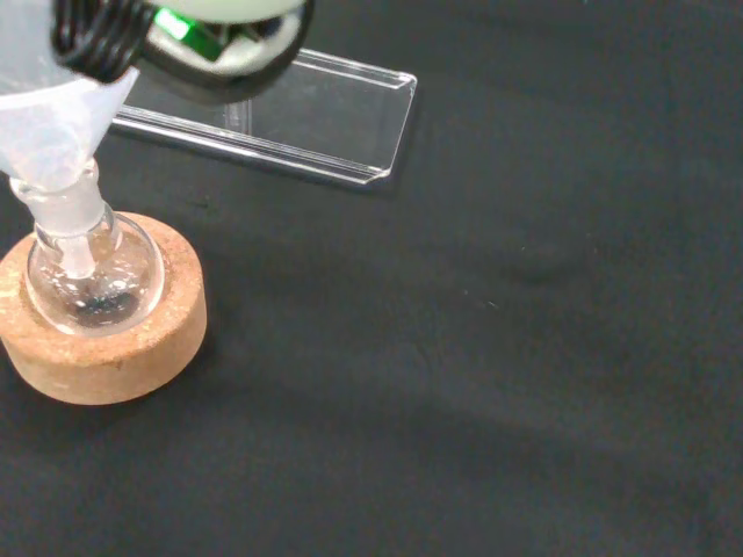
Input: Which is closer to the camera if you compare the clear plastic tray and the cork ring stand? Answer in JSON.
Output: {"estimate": "cork ring stand"}
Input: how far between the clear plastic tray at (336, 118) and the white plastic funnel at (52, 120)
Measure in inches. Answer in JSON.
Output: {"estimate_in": 9.8}
